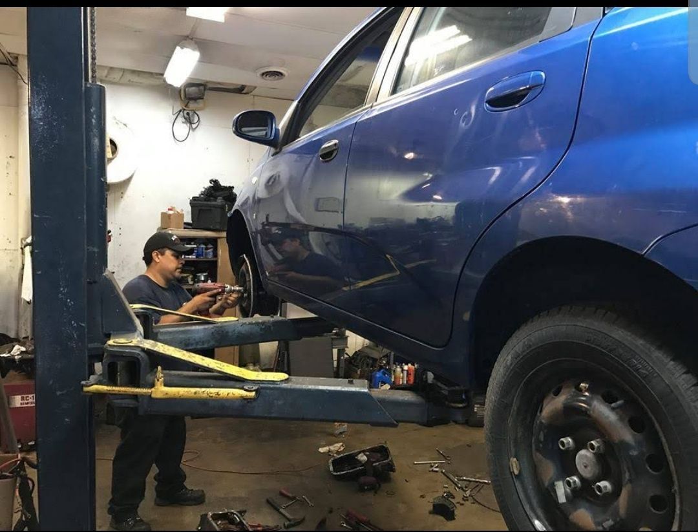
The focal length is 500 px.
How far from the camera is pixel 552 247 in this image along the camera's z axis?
3.48ft

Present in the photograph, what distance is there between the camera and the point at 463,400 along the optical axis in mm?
1536

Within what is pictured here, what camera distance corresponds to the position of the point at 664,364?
872 millimetres

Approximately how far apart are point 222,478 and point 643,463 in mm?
2623

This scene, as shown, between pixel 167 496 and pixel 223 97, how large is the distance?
14.9 ft

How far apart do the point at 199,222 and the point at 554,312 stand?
14.8 feet

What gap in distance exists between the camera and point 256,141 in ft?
8.20

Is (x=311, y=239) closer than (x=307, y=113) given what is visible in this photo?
Yes

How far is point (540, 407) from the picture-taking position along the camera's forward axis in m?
1.11

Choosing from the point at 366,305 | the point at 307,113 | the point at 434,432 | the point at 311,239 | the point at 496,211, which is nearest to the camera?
the point at 496,211

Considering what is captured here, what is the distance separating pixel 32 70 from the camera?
1434mm

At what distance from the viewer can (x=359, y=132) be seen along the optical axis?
5.42 feet

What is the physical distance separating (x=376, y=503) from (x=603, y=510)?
1.86m

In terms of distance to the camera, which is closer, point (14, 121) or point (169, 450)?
point (169, 450)

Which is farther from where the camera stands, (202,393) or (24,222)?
(24,222)

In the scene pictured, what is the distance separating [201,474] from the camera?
10.1ft

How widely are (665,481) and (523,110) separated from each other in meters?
0.77

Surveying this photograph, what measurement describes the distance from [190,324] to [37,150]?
107 cm

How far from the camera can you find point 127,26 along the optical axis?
3.95 metres

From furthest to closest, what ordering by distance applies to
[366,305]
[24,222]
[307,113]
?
[24,222]
[307,113]
[366,305]

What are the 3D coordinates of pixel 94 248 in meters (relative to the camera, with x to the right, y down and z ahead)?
(-0.80, -0.05, 1.56)

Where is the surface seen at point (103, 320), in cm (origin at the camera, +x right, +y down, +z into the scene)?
(-77, 17, 156)

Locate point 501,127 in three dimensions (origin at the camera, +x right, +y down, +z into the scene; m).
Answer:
(0.34, -0.31, 1.12)
